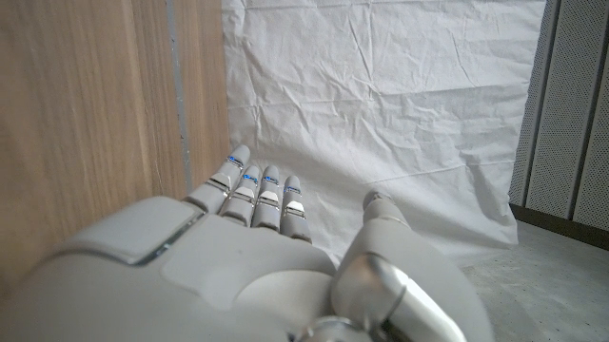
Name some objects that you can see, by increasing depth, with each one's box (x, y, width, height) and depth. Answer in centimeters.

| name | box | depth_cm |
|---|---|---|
| wooden panel | [173, 0, 57, 188] | 33.7 |
| white cloth | [223, 0, 321, 265] | 56.5 |

